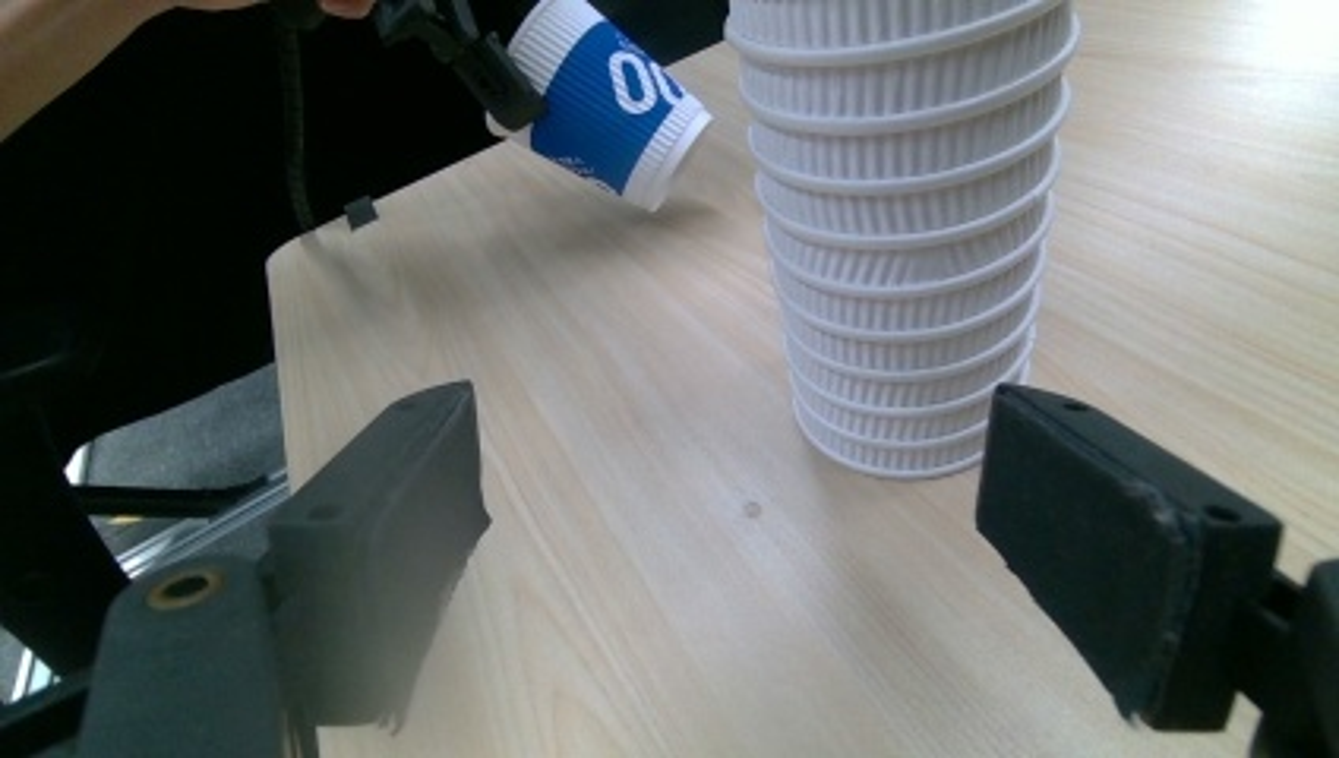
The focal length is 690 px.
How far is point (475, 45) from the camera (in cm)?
29.1
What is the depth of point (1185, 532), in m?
0.065
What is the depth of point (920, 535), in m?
0.208
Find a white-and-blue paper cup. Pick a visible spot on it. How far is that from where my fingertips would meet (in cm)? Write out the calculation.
Where the fingertips would meet: pixel (722, 418), depth ≈ 11.2 cm
White-and-blue paper cup: pixel (620, 124), depth ≈ 32.0 cm
Forward = object depth - fingertip depth = 32.0 - 11.2 = 20.8 cm
Right of the fingertips ≈ -3.1 cm
Down from the fingertips ≈ -12.5 cm
Distance = √(forward² + right² + down²) = √(20.8² + (-3.1)² + (-12.5)²) = 24.5 cm
